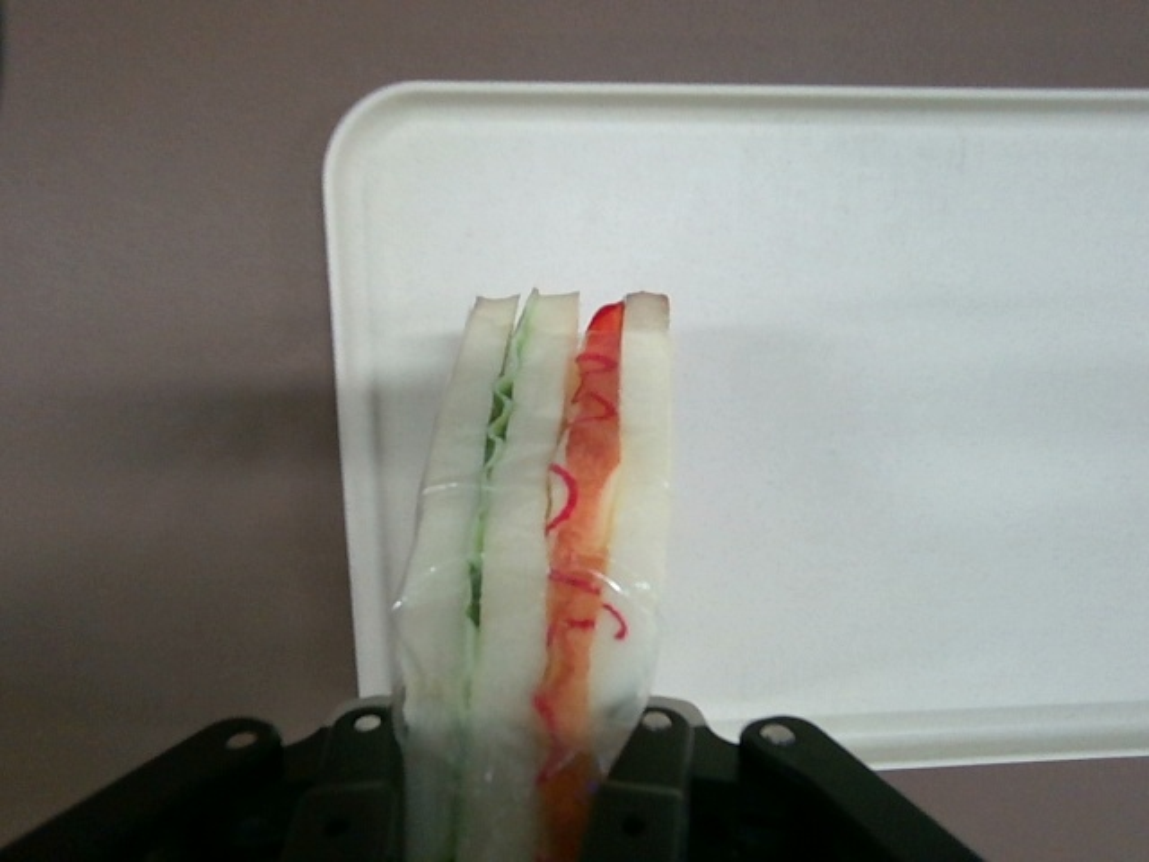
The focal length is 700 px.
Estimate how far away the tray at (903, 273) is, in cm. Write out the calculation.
Physical size ≈ 25.3 cm
Opposite edges: (736, 88), (736, 730)
Size in the image = 730 − 88 = 642 px
Distance from the camera = focal length × physical size / size in the image = 700 × 25.3 / 642 = 27.6 cm
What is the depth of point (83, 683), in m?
0.275
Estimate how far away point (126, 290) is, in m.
0.252
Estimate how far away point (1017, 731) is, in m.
0.304
